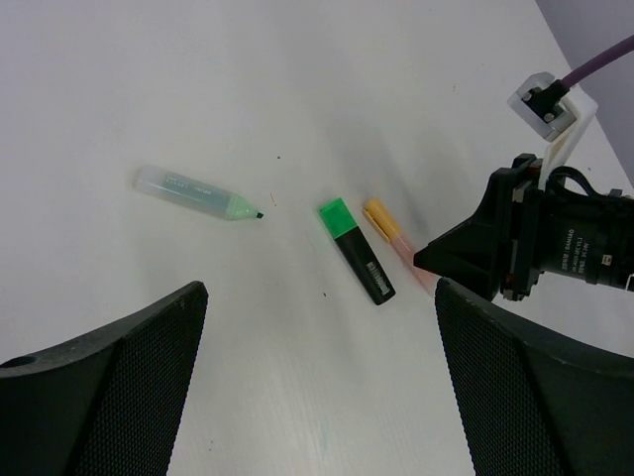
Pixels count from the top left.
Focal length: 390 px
If I tell someone standing where the camera is to look right of the black pen near [362, 259] to find the pale green pen near [193, 192], is that correct advice?
[A] no
[B] yes
A
Along the image's horizontal, which way should someone push the black pen near [362, 259] to move it toward the pale green pen near [193, 192], right or left?
[A] left
[B] right
A
